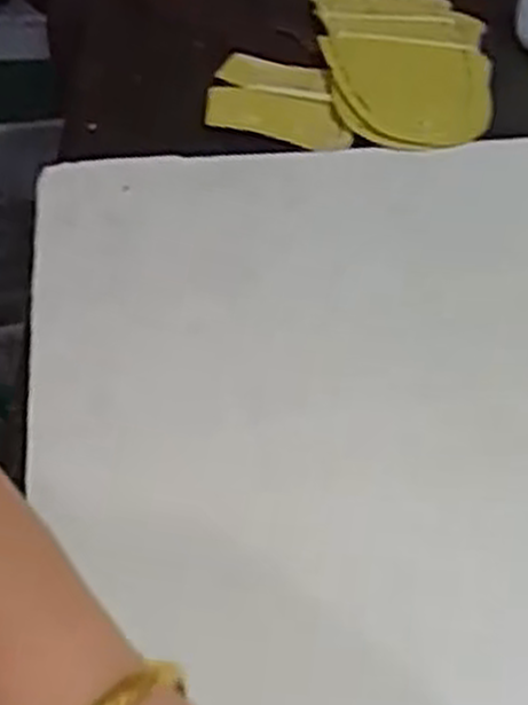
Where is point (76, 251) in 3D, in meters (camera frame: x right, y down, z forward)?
(-0.089, -0.047, 0.455)

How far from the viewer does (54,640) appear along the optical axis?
0.221m

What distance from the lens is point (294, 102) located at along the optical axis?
21.49 inches

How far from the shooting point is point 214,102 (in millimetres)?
551

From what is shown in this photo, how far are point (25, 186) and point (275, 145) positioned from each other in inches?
37.85

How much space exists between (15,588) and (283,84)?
15.73 inches

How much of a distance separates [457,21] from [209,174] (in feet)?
0.764

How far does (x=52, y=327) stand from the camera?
408 mm

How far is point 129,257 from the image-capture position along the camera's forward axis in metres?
0.450

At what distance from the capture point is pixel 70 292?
1.410ft

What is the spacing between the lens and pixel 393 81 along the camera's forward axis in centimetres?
57.5

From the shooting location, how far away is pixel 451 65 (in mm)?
582

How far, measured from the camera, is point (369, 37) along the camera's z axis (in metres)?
0.597

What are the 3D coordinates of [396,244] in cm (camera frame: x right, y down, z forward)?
(7.1, -5.6, 48.0)

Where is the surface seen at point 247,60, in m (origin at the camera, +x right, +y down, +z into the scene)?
(-0.007, -0.174, 0.574)

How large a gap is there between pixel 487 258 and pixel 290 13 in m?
0.260
